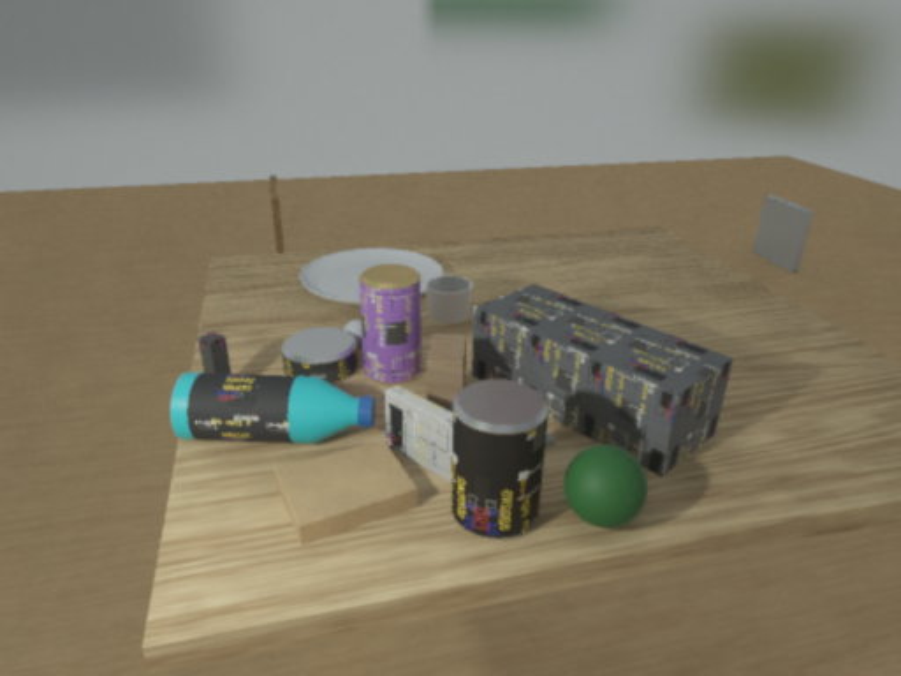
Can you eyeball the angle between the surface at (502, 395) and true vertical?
90 degrees
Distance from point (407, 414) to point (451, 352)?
8.0 cm
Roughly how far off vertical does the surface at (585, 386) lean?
0 degrees
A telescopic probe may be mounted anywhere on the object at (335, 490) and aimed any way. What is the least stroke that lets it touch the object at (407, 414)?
1.4 cm
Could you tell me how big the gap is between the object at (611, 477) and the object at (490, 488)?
1.9 cm
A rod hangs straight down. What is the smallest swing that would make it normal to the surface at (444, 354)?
2 degrees
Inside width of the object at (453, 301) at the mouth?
5.8 cm
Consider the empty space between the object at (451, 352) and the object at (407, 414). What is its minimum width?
2.8 cm
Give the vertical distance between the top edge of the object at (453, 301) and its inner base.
4.2 cm
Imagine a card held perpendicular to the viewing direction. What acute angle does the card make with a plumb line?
27 degrees
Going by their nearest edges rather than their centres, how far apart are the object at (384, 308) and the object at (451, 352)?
4.2 cm
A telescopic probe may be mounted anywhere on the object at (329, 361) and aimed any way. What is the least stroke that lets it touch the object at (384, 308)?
0.8 cm
